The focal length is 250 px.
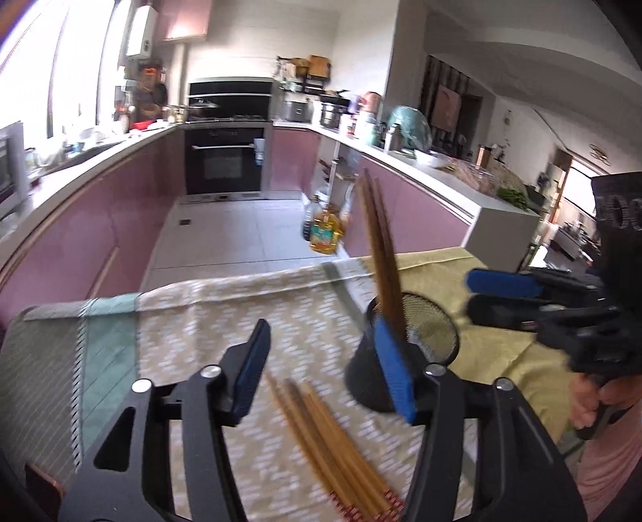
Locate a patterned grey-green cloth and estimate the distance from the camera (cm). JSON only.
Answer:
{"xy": [200, 321], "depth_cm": 26.4}

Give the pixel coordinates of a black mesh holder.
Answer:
(366, 375)

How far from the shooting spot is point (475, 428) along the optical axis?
0.191 meters

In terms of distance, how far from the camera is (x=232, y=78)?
1.883m

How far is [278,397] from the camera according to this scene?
214mm

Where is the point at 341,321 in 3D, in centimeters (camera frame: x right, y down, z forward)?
(2.4, 7.9, 31.3)

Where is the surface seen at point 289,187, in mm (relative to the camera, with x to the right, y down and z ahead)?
(-332, -743, 2430)

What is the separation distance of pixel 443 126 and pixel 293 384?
4.016 metres

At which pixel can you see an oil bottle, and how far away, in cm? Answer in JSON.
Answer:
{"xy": [325, 233], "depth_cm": 171.1}

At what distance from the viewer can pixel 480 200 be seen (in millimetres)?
705

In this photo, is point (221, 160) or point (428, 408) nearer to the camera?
point (428, 408)

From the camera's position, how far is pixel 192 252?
155.5cm

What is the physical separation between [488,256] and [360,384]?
2.759ft

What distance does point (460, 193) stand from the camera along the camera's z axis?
2.317ft

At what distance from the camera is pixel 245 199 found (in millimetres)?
2325

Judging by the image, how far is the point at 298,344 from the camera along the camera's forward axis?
0.274 m

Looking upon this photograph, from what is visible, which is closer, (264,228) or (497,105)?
(264,228)

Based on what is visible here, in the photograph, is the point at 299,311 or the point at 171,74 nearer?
the point at 299,311

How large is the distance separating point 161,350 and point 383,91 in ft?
6.277

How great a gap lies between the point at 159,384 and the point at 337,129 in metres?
2.157

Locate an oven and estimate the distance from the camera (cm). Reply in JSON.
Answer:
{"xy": [225, 160], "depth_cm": 203.7}
